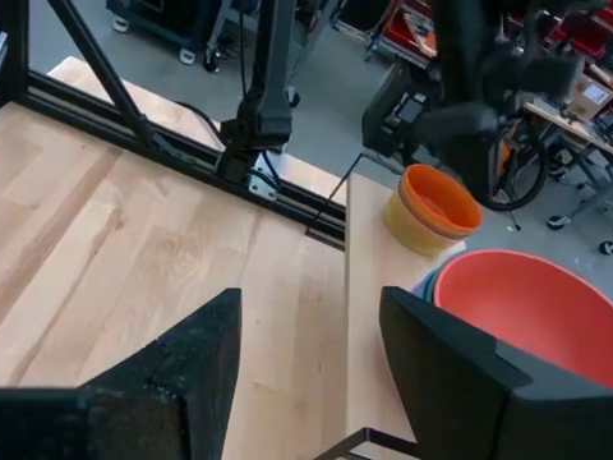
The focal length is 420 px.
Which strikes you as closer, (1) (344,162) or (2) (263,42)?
(2) (263,42)

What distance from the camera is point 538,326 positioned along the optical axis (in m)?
0.379

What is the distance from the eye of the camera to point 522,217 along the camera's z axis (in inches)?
131.51

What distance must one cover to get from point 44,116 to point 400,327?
2.276 ft

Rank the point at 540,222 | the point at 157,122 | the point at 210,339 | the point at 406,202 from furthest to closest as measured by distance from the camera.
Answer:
the point at 540,222 → the point at 157,122 → the point at 406,202 → the point at 210,339

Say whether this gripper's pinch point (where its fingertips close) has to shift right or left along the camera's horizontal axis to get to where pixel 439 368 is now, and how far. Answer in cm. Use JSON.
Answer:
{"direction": "right", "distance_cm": 2.4}

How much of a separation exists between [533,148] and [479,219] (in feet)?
10.218

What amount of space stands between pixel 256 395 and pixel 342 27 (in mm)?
4575

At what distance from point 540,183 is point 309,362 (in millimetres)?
3358

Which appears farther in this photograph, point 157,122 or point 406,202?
point 157,122

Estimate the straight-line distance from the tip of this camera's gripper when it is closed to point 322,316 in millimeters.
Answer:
510

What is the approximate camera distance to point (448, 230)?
51.9 cm

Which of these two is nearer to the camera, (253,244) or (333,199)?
(253,244)

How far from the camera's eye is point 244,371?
491 millimetres

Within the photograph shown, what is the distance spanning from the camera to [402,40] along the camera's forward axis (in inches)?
151.62

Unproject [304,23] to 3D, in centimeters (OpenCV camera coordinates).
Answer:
(-2.1, -155.2, 311.7)

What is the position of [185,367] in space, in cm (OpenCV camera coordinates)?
(-1.9, 2.1, 6.3)

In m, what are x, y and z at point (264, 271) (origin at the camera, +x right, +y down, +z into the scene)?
(-0.063, 0.062, 0.612)

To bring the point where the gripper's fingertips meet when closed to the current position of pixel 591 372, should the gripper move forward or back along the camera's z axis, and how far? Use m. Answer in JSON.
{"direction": "forward", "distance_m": 0.221}

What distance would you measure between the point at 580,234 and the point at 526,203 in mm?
717

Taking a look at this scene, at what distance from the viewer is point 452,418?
0.074 metres

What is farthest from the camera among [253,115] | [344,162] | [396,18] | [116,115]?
[396,18]

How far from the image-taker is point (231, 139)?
2.075ft

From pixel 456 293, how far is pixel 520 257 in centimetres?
6.6

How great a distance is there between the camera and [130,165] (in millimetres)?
623

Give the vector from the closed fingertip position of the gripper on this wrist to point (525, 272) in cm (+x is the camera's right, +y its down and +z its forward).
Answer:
(19.4, 1.9, 27.6)

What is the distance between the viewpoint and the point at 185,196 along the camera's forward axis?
635mm
